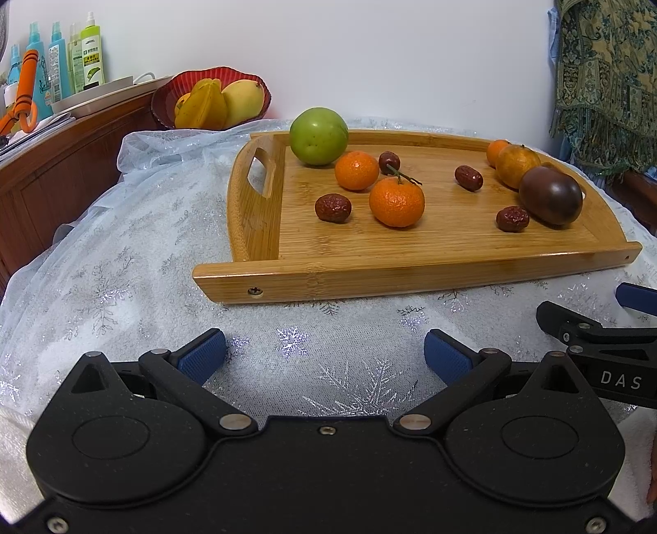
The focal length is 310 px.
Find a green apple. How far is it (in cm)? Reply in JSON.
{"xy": [318, 134], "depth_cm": 26.8}
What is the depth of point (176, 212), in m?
0.253
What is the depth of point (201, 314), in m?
0.165
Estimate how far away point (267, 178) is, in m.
0.267
